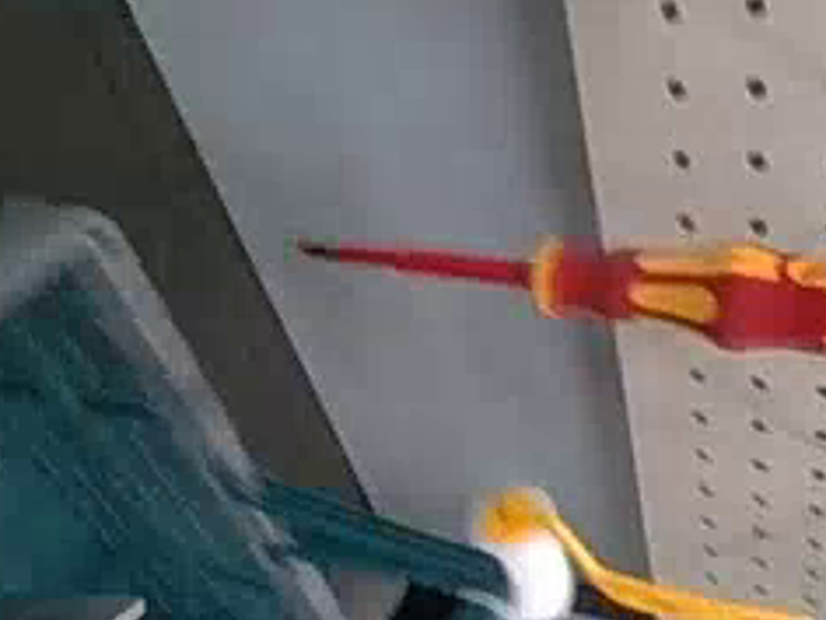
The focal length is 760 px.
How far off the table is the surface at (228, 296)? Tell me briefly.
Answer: Its height is 2.7 centimeters.
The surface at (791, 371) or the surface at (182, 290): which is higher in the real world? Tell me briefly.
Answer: It's the surface at (182, 290).
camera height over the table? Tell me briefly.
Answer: It's 29.1 centimeters up.
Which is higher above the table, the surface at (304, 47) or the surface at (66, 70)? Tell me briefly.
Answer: It's the surface at (66, 70).
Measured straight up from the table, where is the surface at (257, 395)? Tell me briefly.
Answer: It's 4.3 centimeters up.
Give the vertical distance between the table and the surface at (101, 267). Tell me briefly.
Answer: Its height is 17.2 centimeters.
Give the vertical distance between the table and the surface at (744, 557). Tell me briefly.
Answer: Its height is 2.6 centimeters.
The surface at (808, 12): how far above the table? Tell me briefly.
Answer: Its height is 2.7 centimeters.
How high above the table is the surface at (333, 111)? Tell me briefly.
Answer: It's 0.0 centimeters up.
